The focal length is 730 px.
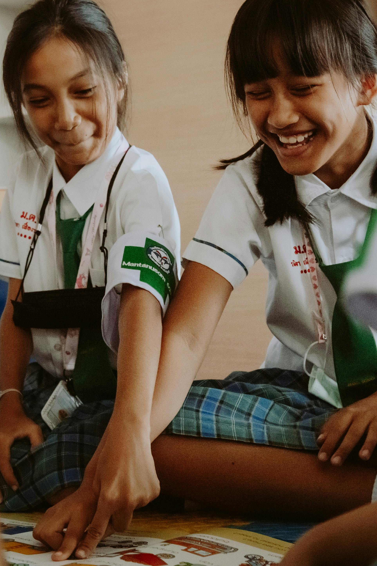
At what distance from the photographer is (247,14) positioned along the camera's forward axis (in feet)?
2.98

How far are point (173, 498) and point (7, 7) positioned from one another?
1717mm

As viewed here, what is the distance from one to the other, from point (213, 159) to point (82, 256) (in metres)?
0.71

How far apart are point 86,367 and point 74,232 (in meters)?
0.20

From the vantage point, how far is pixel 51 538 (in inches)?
26.8

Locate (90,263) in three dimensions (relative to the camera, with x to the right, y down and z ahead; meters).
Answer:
(-0.14, -0.03, 1.04)

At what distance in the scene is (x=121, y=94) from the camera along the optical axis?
114 cm

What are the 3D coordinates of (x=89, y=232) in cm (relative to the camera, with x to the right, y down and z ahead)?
(-14, -7, 104)

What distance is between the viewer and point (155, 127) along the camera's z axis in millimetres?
1746

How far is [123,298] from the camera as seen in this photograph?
88 centimetres

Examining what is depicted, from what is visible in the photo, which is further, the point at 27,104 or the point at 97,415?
the point at 27,104

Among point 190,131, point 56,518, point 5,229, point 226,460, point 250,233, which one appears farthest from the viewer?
point 190,131

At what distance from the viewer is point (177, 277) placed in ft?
3.27

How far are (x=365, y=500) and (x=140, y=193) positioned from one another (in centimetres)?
50

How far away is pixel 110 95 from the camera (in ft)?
3.55

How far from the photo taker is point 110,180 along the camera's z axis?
3.47 feet

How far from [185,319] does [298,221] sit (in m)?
0.21

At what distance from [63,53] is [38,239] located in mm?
275

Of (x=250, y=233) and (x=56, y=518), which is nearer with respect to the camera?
(x=56, y=518)

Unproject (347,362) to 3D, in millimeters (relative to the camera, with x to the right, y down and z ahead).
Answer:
(194, 97, 897)

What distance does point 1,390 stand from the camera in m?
1.07

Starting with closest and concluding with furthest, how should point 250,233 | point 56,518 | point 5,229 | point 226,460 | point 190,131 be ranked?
point 56,518 → point 226,460 → point 250,233 → point 5,229 → point 190,131

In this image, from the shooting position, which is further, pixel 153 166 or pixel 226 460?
pixel 153 166
